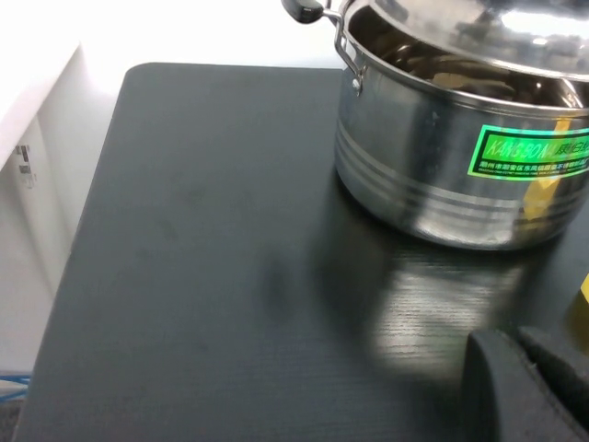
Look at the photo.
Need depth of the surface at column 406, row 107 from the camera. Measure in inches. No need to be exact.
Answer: 14 in
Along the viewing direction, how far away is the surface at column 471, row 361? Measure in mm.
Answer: 109 mm
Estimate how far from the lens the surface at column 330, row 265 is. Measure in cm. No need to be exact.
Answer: 39 cm
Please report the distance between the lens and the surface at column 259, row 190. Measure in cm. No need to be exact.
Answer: 46 cm
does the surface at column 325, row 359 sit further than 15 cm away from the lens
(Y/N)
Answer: Y
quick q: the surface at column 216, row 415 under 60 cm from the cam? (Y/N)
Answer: Y
